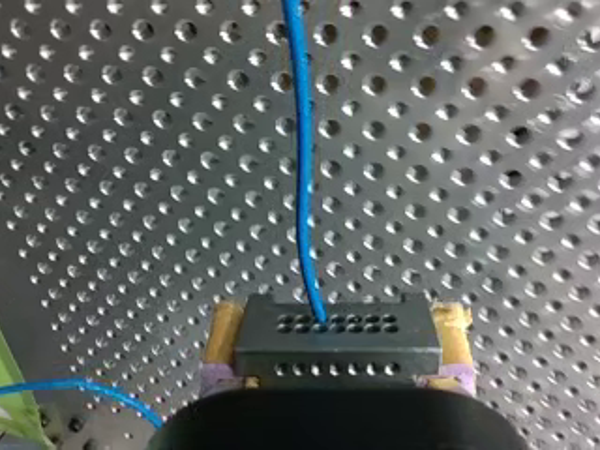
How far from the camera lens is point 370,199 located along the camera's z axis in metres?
0.27

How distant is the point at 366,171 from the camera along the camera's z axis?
259 mm

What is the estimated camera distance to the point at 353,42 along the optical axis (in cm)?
22.7

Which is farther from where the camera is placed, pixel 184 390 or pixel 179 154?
pixel 184 390

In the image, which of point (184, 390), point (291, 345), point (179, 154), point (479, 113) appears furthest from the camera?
point (184, 390)

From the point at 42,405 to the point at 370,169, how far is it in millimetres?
339

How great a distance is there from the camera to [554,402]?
0.31 meters

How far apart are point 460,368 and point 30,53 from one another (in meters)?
0.24

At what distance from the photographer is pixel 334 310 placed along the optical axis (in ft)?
0.41

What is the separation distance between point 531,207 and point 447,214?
1.46 inches

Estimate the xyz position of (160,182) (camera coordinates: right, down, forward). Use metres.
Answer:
(-0.071, -0.021, 0.293)

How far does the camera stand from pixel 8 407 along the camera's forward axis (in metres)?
0.46

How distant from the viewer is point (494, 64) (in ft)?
0.71

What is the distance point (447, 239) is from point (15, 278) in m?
0.27

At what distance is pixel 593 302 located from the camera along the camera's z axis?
266mm

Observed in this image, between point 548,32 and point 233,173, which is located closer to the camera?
point 548,32

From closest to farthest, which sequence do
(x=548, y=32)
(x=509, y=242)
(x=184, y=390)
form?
(x=548, y=32) → (x=509, y=242) → (x=184, y=390)

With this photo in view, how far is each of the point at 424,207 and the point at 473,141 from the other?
3.9 centimetres

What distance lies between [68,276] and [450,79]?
0.25 metres

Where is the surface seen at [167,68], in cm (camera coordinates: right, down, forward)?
(-5.8, -6.9, 25.6)

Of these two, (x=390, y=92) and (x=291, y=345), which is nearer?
(x=291, y=345)

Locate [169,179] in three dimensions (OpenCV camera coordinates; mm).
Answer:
(-65, -23, 290)

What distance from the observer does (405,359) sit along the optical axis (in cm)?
11.2
